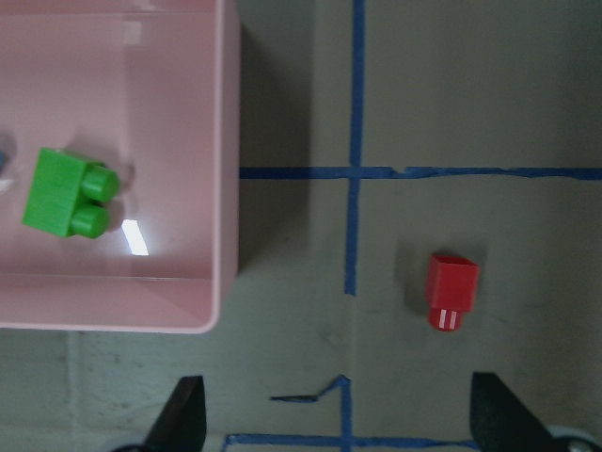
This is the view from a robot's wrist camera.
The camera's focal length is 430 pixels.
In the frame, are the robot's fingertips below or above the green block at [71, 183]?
below

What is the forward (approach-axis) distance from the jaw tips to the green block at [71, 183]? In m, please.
~0.185m

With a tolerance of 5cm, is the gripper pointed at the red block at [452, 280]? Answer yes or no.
no

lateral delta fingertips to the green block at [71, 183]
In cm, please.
left 19.2cm

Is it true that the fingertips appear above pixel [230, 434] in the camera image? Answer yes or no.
yes

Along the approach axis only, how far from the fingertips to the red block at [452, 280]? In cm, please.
~17.6cm

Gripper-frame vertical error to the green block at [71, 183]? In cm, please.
up 7.5cm

